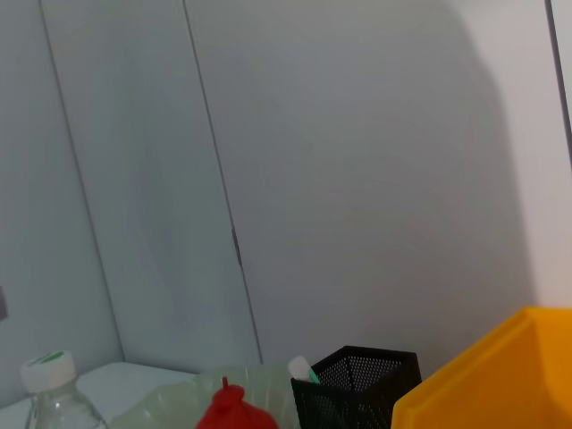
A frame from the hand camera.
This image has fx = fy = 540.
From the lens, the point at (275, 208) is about 62.8 centimeters away.
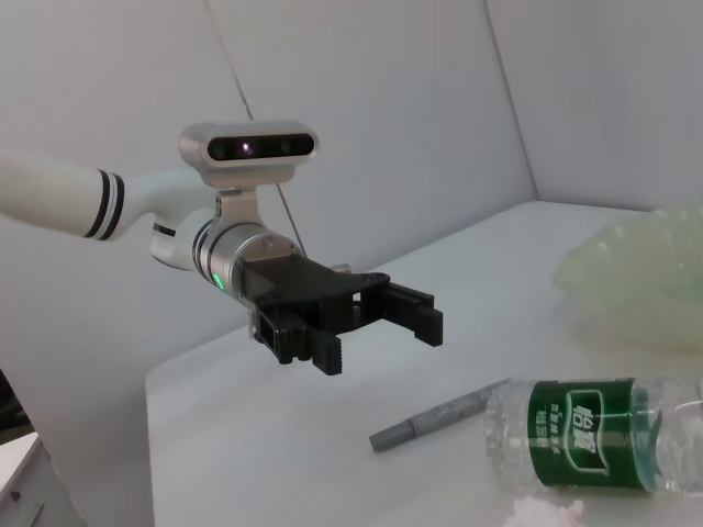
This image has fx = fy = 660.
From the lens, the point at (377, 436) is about 48.2 centimeters away.
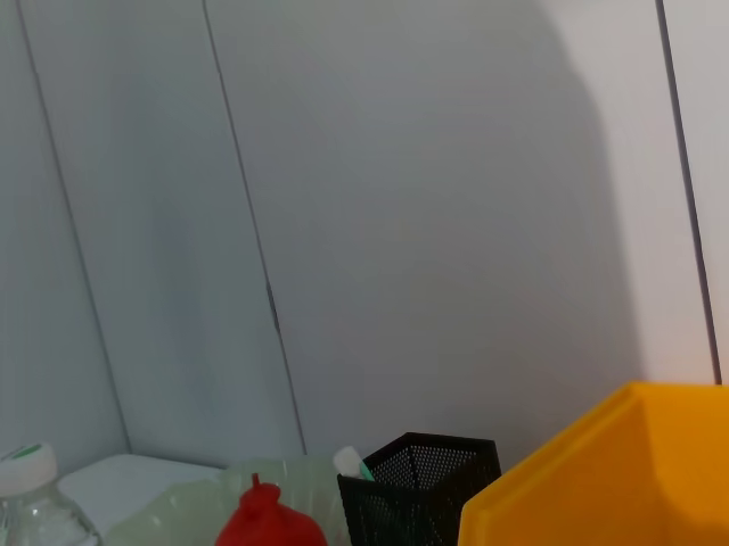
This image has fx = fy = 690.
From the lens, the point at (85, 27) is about 81.3 centimeters away.
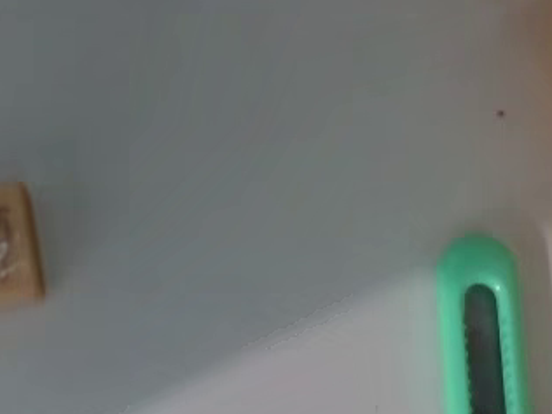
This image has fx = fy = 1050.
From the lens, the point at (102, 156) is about 20.4 centimeters away.
